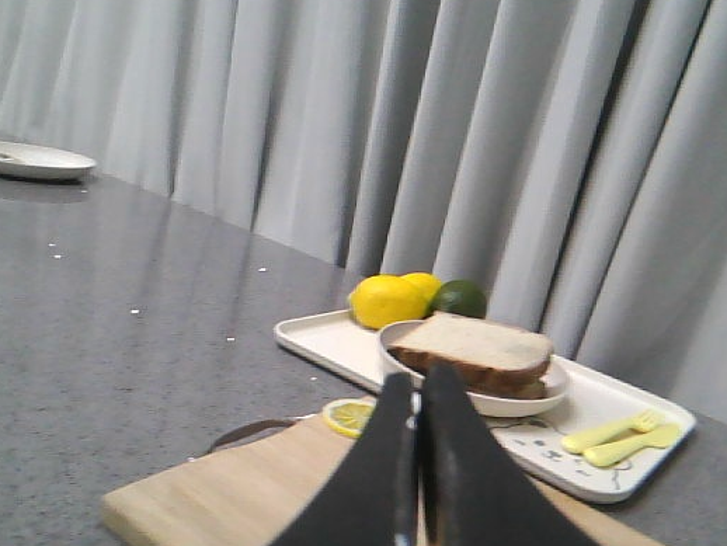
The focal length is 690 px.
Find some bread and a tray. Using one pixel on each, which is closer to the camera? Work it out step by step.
Bread: pixel (500, 360), depth: about 61.7 cm
Tray: pixel (336, 343), depth: about 71.6 cm
Compare the depths: 61.7 < 71.6
Closer: bread
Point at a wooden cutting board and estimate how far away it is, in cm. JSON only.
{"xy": [201, 515], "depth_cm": 37.6}
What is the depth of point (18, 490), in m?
0.392
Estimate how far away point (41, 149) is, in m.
1.360
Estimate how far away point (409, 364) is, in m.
0.631
